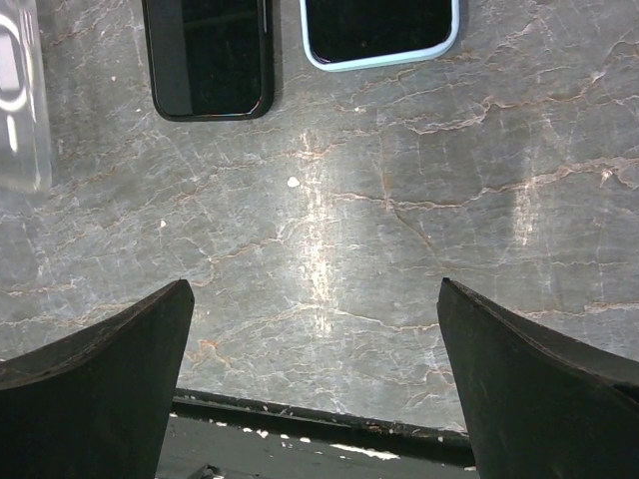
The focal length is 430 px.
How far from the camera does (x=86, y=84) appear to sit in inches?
11.00

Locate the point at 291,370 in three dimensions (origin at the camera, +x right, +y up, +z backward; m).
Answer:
(-0.019, -0.086, -0.282)

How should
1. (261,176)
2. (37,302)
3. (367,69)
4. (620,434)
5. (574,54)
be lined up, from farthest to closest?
(37,302) → (261,176) → (367,69) → (574,54) → (620,434)

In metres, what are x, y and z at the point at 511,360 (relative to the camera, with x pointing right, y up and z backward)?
(0.042, -0.027, -0.094)

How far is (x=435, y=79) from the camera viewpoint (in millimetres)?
214

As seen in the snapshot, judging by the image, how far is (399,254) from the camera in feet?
0.79

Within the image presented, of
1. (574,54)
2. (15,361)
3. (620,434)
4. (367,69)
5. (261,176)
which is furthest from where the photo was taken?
(261,176)

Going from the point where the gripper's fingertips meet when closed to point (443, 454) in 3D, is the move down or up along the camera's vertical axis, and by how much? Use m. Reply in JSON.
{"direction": "down", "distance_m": 0.115}

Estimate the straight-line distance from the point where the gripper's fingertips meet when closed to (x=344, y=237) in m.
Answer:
0.10

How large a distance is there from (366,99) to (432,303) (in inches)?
4.64

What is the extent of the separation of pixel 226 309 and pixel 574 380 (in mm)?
241

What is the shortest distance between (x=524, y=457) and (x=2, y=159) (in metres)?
0.37

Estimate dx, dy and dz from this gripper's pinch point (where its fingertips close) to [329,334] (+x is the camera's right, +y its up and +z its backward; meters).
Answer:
(0.009, -0.041, -0.118)

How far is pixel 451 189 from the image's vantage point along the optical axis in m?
0.22

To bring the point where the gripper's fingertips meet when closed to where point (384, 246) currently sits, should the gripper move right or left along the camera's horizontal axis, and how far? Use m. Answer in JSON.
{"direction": "right", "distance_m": 0.039}

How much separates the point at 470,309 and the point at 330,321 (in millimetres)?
153

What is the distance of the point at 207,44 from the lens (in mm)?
236

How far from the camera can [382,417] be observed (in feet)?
0.88

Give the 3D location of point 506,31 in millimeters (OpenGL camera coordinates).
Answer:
(88, 98, -200)

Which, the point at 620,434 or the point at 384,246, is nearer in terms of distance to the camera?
the point at 620,434

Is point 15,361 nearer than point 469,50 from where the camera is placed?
Yes

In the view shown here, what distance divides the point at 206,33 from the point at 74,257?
19.4 cm

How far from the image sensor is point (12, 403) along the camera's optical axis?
63 mm

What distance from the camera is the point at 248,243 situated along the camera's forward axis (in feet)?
0.89

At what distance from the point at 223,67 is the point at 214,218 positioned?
0.296ft

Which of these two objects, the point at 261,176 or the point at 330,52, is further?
the point at 261,176

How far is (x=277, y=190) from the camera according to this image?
0.837ft
